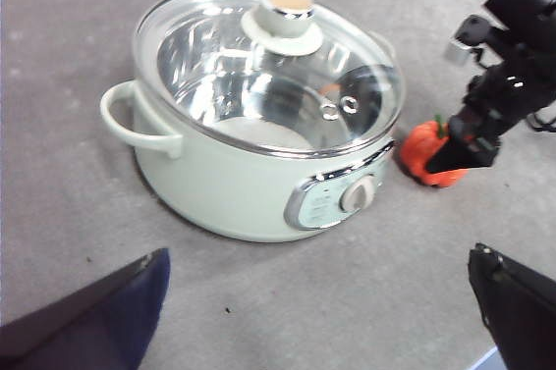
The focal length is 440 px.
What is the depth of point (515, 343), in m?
0.110
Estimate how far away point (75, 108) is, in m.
0.484
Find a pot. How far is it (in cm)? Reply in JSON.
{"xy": [265, 101], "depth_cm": 51.1}
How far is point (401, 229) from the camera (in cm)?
49.0
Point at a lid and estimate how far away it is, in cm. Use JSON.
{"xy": [217, 42], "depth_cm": 44.9}
